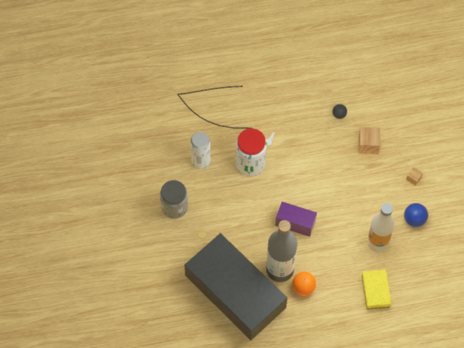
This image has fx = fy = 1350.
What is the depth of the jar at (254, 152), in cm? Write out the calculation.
True size: about 8.1 cm
Edges: (235, 152), (265, 152)
Size in pixels = 265 - 235 = 30 px
Depth = focal length * true size / size in pixels = 1350 * 8.1 / 30 = 364.5 cm
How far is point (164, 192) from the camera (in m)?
3.624
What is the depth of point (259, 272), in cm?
355.3
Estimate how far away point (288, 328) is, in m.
3.575
